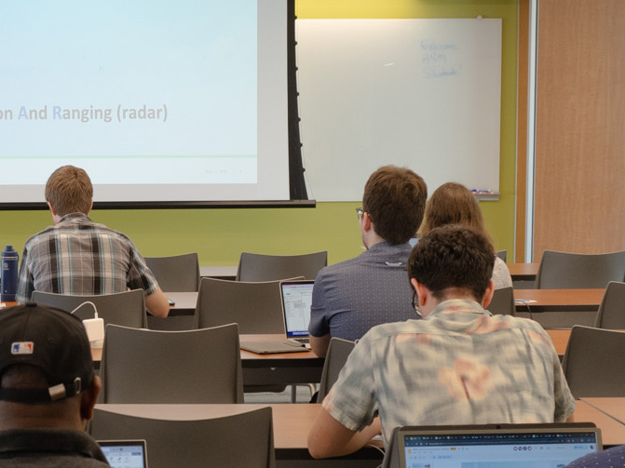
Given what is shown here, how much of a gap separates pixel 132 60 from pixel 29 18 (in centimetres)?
70

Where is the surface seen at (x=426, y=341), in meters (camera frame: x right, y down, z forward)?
(0.24, 0.24, 3.11)

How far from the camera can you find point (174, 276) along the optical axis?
7.00 meters

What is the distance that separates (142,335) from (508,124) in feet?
19.4

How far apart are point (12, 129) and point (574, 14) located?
3.83 m

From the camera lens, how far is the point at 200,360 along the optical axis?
429cm

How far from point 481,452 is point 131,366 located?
194 centimetres

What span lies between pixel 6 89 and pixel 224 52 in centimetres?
139

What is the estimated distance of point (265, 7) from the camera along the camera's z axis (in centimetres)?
855

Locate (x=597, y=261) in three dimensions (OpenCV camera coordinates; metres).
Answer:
(1.43, 0.15, 7.38)

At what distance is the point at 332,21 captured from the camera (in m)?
9.43

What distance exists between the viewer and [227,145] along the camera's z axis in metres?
8.66

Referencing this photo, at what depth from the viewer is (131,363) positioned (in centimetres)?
426

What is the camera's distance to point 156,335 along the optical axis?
4.23m

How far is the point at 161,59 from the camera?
27.7 ft

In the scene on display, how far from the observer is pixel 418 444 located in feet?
8.13

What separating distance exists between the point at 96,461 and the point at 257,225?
25.0ft

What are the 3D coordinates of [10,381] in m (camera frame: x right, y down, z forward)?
(-0.40, 0.20, 1.76)
